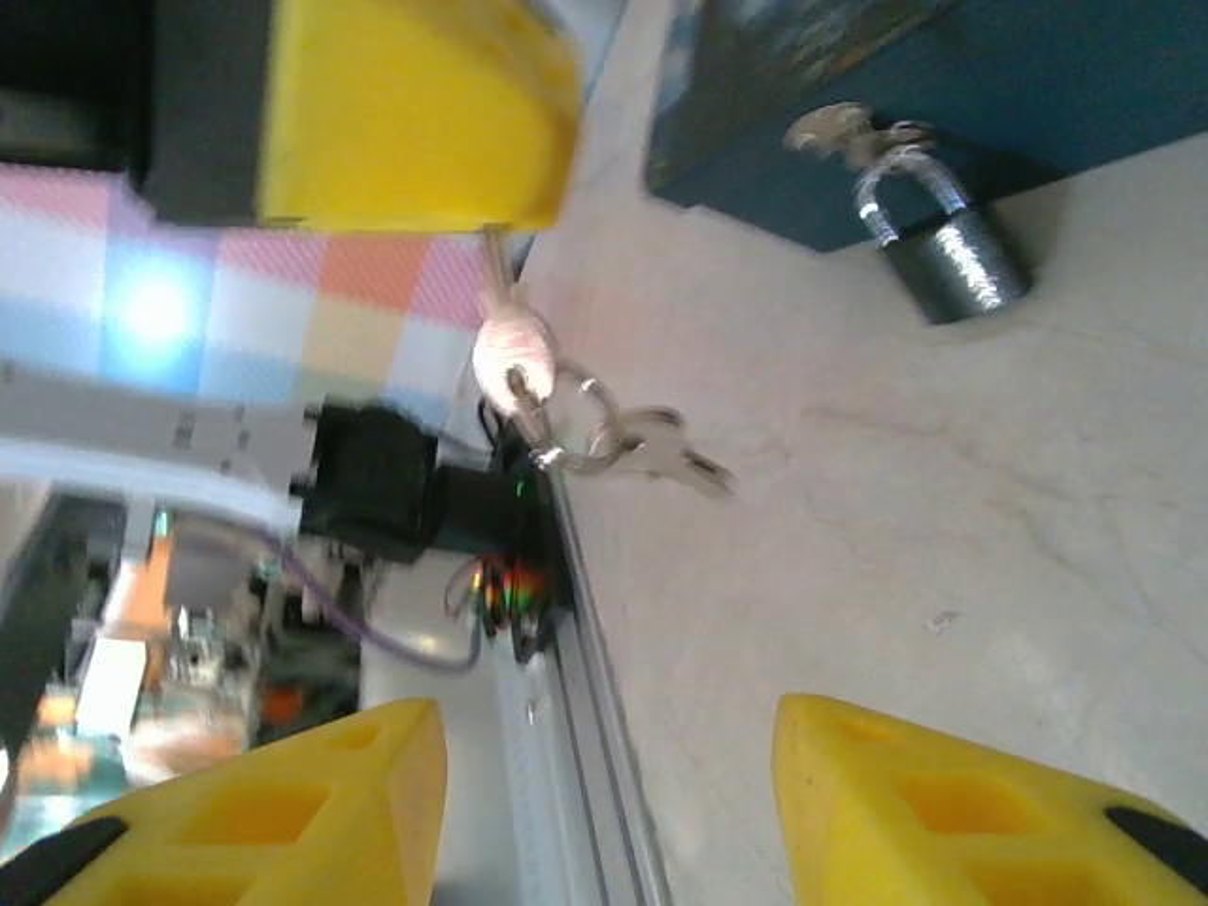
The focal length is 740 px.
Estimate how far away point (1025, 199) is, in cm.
20.3
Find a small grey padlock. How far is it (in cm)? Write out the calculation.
Position in the image: (954, 265)
Endpoints: (874, 162), (989, 310)
Apparent size = sqrt((989 - 874)^2 + (310 - 162)^2) = 187 px
Actual size ≈ 4.9 cm
Depth = focal length * actual size / apparent size = 740 * 4.9 / 187 = 19.4 cm
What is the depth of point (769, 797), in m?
0.246
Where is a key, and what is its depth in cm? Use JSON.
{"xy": [514, 344], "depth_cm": 11.0}
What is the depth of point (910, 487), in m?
0.219
